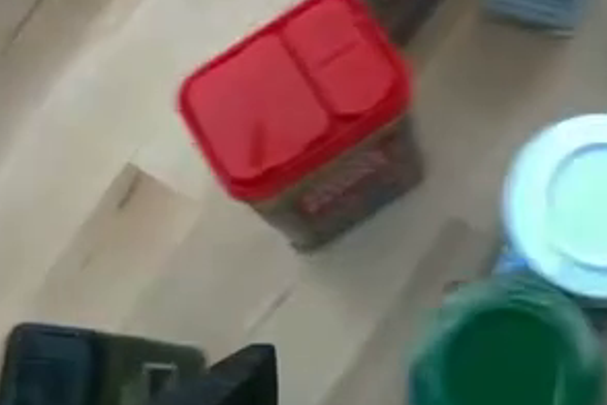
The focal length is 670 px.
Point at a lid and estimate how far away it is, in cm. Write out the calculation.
Position in the image: (304, 87)
Edge pixels: (202, 153), (385, 37)
Span in the image = √((385 - 202)² + (153 - 37)²) = 217 px
Physical span ≈ 6.4 cm
Depth = focal length · physical span / span in the image = 670 · 6.4 / 217 = 19.8 cm
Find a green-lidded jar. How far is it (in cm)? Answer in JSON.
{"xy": [506, 377], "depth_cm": 15.3}
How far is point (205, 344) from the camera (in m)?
0.268
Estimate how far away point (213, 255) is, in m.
0.276
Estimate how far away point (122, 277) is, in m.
0.278
